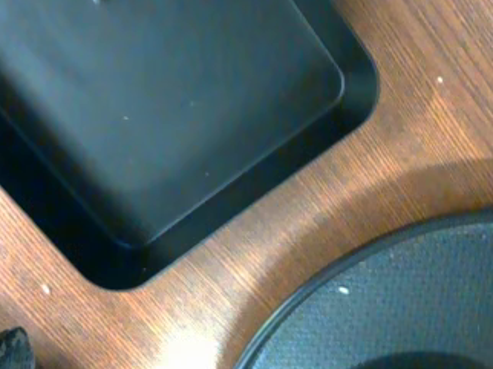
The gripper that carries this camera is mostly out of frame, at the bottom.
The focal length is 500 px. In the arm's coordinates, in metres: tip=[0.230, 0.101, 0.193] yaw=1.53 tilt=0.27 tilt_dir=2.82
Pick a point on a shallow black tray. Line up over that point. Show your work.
Shallow black tray: pixel (95, 69)
Spot straight below the gripper: (253, 167)
Gap right in the image ≈ -0.088 m
Gap up in the image ≈ 0.056 m
Image right, in the arm's axes = (cos(yaw), sin(yaw)) = (cos(1.53), sin(1.53)) = (0.041, 0.999)
Image up, in the arm's axes = (-sin(yaw), cos(yaw)) = (-0.999, 0.041)
Move = gap right × image right + gap up × image up = -0.088 × (0.041, 0.999) + 0.056 × (-0.999, 0.041) = (-0.060, -0.086) m
Goal = tip + move = (0.230, 0.101) + (-0.060, -0.086) = (0.170, 0.015) m
Length of the move = √((-0.060)² + (-0.086)²) = 0.105 m
Lined up to begin with (within 0.02 m)? 0.105 ≥ 0.02, so no
